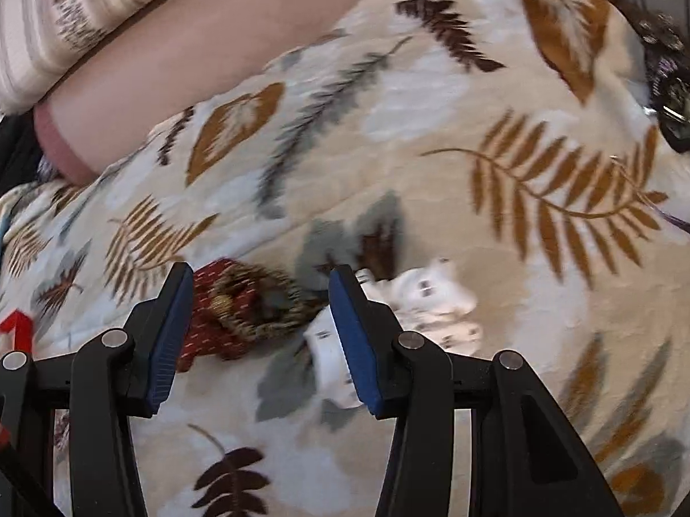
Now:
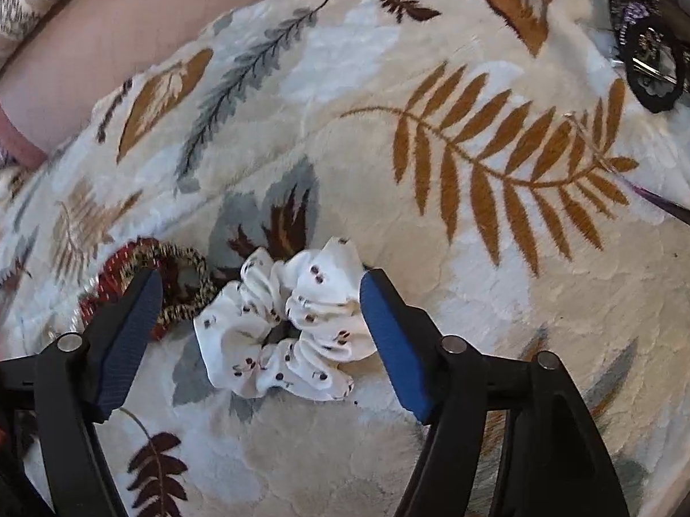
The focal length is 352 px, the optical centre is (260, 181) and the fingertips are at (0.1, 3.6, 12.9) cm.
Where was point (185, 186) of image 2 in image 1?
[268, 213]
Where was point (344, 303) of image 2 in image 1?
[450, 312]
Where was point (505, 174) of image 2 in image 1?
[564, 208]
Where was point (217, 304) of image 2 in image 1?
[321, 320]
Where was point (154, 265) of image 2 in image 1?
[248, 284]
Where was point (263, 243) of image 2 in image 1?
[356, 267]
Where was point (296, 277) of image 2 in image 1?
[403, 292]
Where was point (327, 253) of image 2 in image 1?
[432, 271]
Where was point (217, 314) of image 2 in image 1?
[326, 328]
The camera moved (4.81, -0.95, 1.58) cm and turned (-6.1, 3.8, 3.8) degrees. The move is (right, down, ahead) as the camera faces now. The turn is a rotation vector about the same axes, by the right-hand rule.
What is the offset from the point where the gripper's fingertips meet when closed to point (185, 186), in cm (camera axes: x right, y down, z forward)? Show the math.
In image 1: (268, 213)
Lens distortion: small
Corrected for the turn = (268, 213) rotated by (6.1, -3.8, -3.8) degrees = (246, 176)
Shift in x = 246 - 185 = 61 px
Pixels from centre = 246 - 260 = -14 px
Depth = (focal length * move right - pixels from centre * move ahead) / shift = (352 * 4.81 - (-14) * 1.58) / 61 = (1693.12 - (-22.12)) / 61 = 1715.24 / 61 = 28.1 cm
Right of the camera = (x - centre x) * depth / focal length = (185 - 260) * 28.1 / 352 = -6.0 cm
Down from the camera = (y - centre y) * depth / focal length = (186 - 181) * 28.1 / 352 = 0.4 cm
From the fingertips = (right, down, depth) - fingertips = (-6.0, 0.4, 28.1) - (0.1, 3.6, 12.9) = (-6.1, -3.2, 15.2) cm
Between the fingers? no
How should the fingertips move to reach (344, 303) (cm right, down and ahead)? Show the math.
In image 1: (450, 312)
Lens distortion: too large to triangulate
Depth ≈ 13.4 cm
Right of the camera ≈ 3.4 cm
Down from the camera ≈ 5.0 cm
From the fingertips = (right, down, depth) - fingertips = (3.4, 5.0, 13.4) - (0.1, 3.6, 12.9) = (3.3, 1.4, 0.5) cm
Between the fingers? maybe
